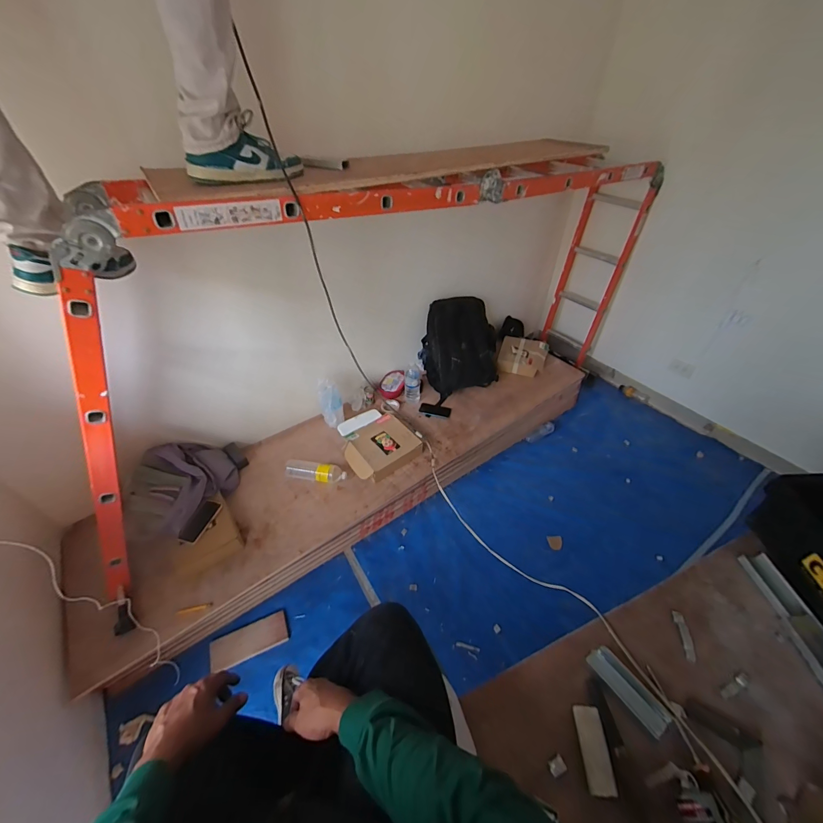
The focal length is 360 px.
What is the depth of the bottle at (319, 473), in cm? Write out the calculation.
Edges: (285, 468), (346, 475)
Physical size across the view ≈ 26.4 cm
Apparent size = √((346 - 285)² + (475 - 468)²) = 61 px
Distance from the camera = focal length · physical size / apparent size = 360 · 26.4 / 61 = 155.8 cm
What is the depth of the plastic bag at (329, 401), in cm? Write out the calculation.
Edges: (326, 379), (336, 428)
Physical size across the view ≈ 23.7 cm
Apparent size = √((336 - 326)² + (428 - 379)²) = 50 px
Distance from the camera = focal length · physical size / apparent size = 360 · 23.7 / 50 = 170.6 cm
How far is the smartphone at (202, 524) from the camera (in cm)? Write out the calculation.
Edges: (216, 500), (184, 544)
Physical size across the view ≈ 20.0 cm
Apparent size = √((216 - 184)² + (544 - 500)²) = 54 px
Distance from the camera = focal length · physical size / apparent size = 360 · 20.0 / 54 = 133.3 cm
